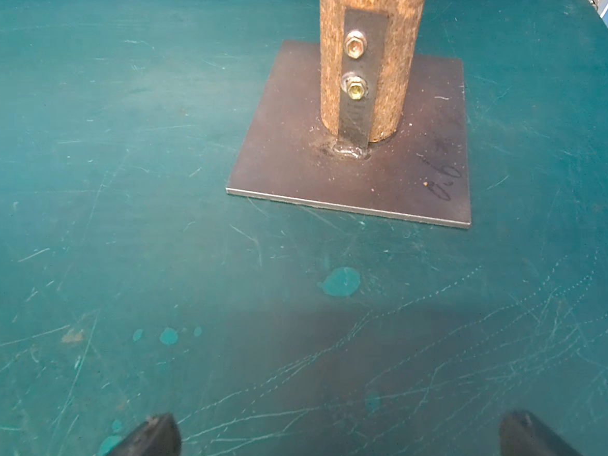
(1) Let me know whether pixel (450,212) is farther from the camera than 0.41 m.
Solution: no
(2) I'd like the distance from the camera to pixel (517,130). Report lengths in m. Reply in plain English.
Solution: Pixel (517,130) sits about 0.234 m away.
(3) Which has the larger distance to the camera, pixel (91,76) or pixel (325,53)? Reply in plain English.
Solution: Pixel (91,76) is more distant.
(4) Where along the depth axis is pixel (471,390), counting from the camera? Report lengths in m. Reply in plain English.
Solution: About 0.149 m from the camera.
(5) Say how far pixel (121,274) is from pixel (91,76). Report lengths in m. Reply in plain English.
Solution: Just about 0.167 m.
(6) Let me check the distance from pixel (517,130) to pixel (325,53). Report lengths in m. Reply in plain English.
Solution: Straight line: 0.144 m.
